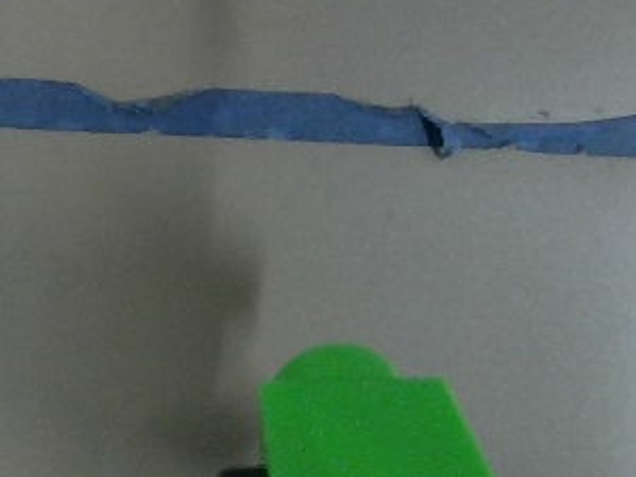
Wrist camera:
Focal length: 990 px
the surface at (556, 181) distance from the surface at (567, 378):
4.7 centimetres
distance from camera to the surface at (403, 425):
16.5 centimetres
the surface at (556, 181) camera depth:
22.1 centimetres
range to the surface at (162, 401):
21.9 centimetres
